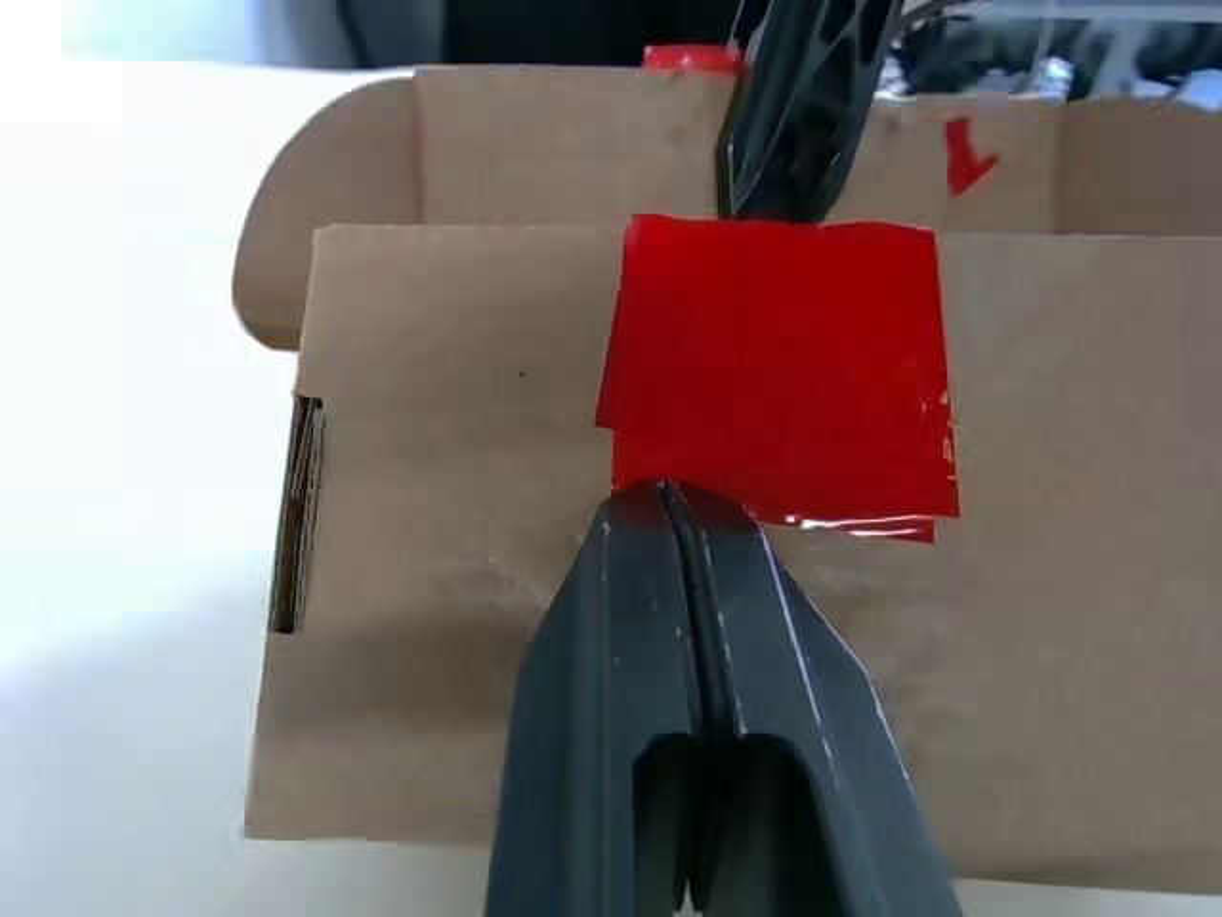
I'm wondering whether the red tape at pixel (774,373) is less wide than 100 millimetres. Write 1 for yes and 0 for no. -> 1
What's the camera's distance to the red tape at pixel (774,373) (mm)? Leave out the unit. -> 104
